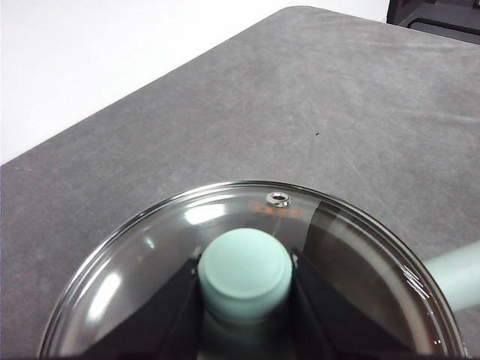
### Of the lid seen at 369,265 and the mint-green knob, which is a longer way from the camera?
lid

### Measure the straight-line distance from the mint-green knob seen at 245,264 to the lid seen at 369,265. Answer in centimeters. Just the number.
7.5

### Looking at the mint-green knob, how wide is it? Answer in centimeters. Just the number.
2.7

